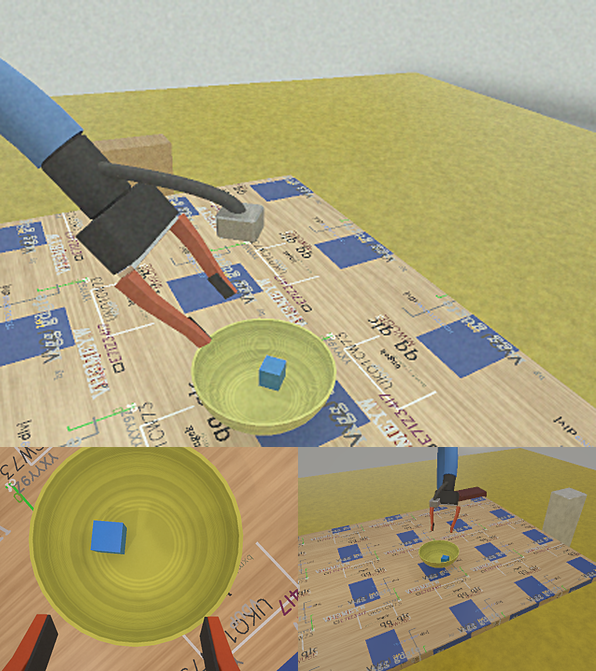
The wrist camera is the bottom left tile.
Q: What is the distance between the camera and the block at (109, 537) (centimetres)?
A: About 20.5 cm
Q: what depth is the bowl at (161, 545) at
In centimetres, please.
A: About 23.1 cm
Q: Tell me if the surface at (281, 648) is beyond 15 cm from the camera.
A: Yes
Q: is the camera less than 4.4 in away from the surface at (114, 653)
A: No
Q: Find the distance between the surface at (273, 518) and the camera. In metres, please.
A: About 0.231 m
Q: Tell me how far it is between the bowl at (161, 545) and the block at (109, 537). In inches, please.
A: About 2.1 in
